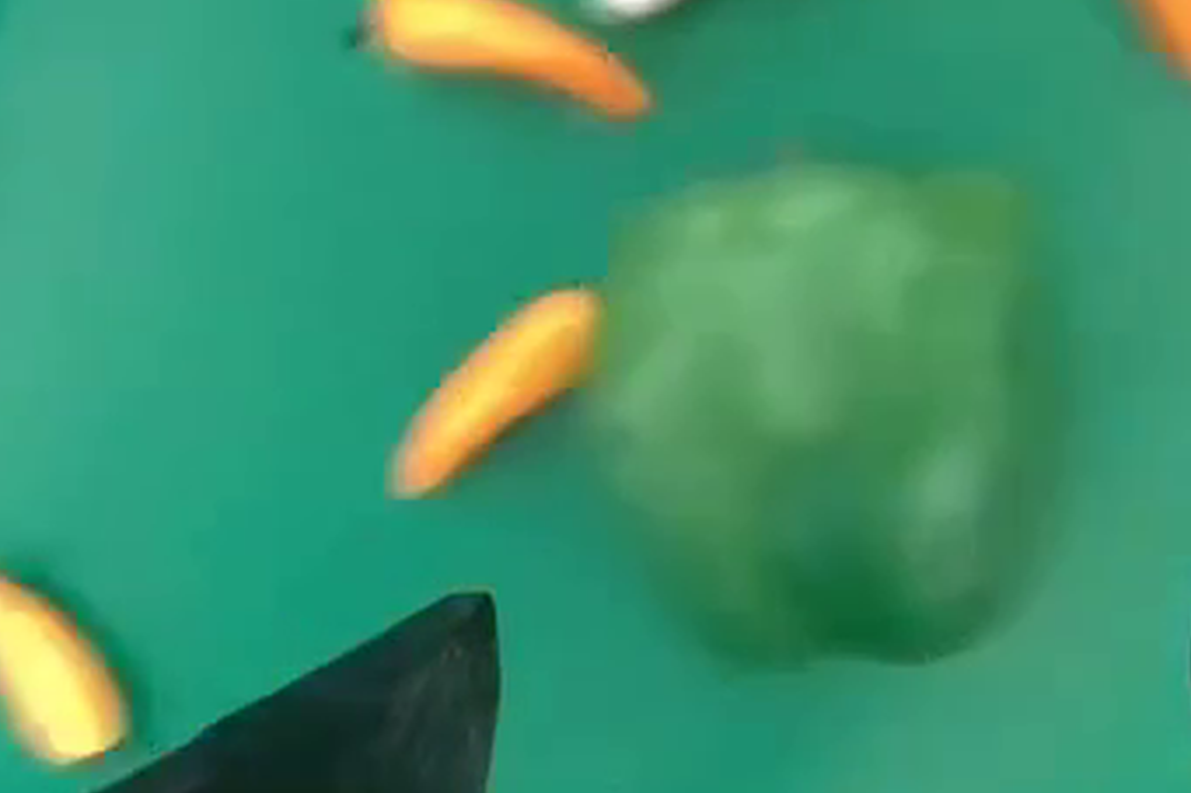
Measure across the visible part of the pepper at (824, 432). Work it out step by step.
Real size ≈ 7.9 cm
Edge pixels: (824, 165), (824, 655)
Size in pixels = 655 − 165 = 490 px
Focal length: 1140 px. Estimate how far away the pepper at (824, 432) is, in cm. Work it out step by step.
Distance = focal length × real size / size in pixels = 1140 × 7.9 / 490 = 18.4 cm
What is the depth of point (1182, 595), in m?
0.23
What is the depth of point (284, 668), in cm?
25.9
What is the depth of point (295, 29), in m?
0.23
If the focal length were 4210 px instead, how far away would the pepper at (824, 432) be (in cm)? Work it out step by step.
Distance = focal length × real size / size in pixels = 4210 × 7.9 / 490 = 67.9 cm
